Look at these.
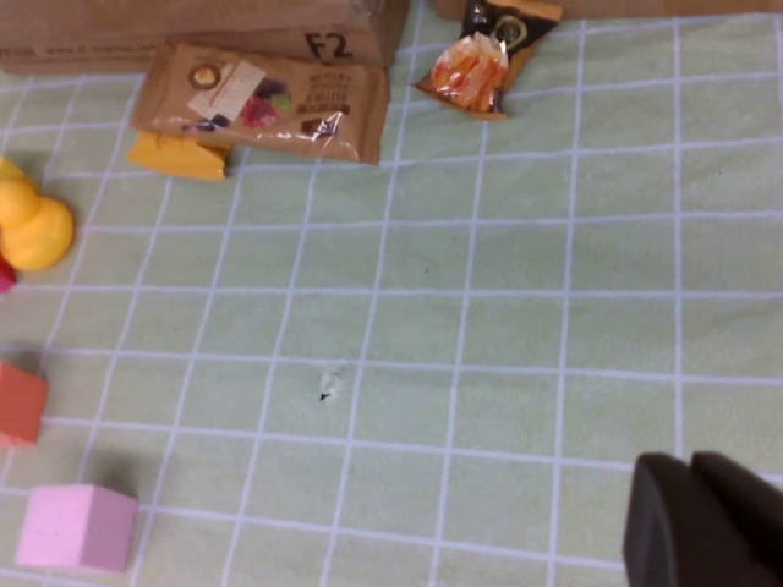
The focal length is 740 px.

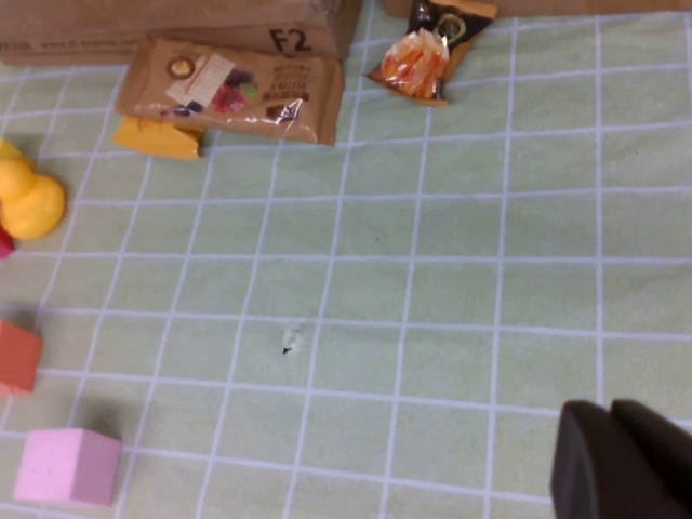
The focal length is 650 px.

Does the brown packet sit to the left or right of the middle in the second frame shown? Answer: Left.
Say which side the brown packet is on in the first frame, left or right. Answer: Left.
